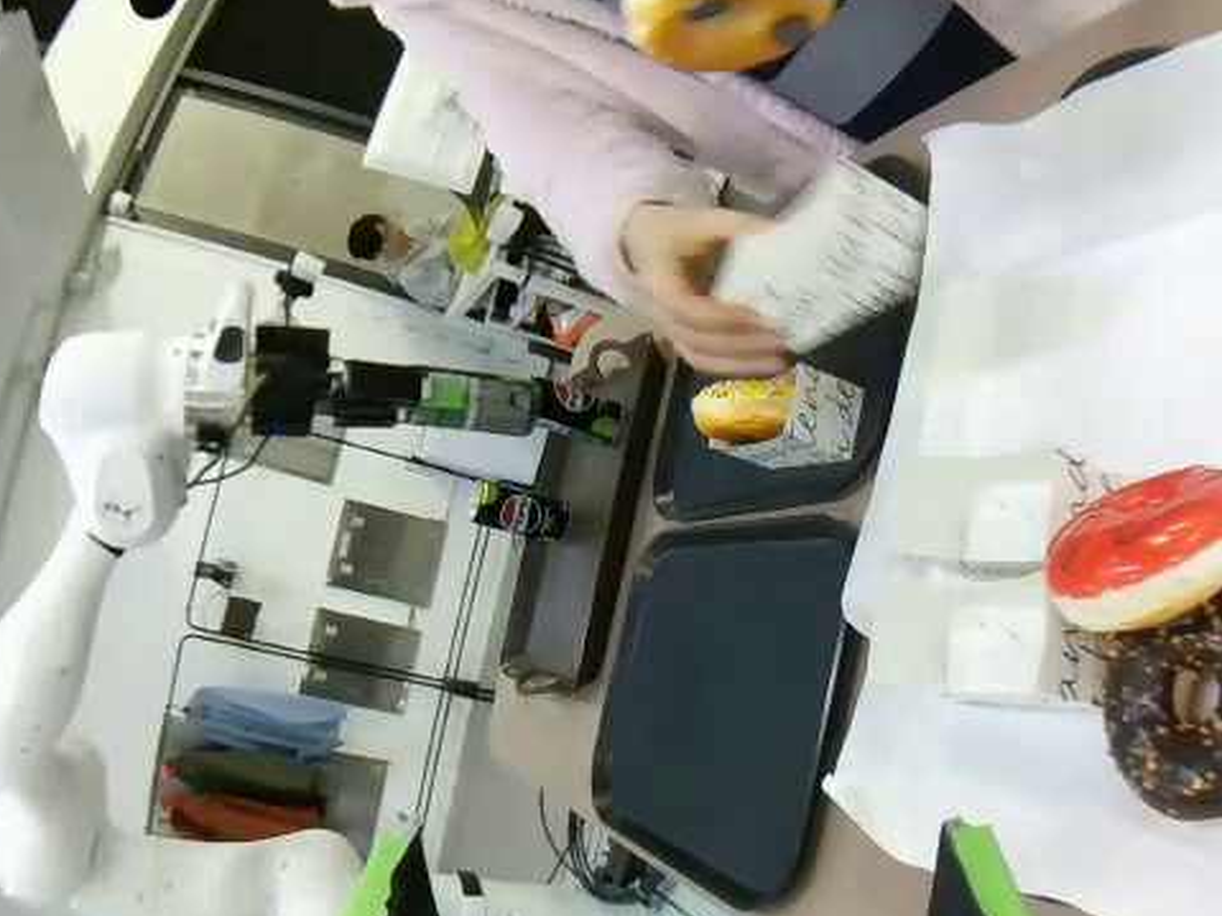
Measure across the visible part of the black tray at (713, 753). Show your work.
Real size ≈ 25.6 cm
Edge pixels: (686, 874), (766, 523)
Size in the image = √((766 - 686)² + (874 - 523)²) = 360 px
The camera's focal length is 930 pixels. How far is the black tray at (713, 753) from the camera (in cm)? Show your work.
Depth = focal length · real size / size in the image = 930 · 25.6 / 360 = 66.1 cm
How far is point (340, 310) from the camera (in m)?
3.992
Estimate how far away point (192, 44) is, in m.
3.730
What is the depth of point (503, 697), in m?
1.088
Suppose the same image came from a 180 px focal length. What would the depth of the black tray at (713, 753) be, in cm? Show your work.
Depth = focal length · real size / size in the image = 180 · 25.6 / 360 = 12.8 cm
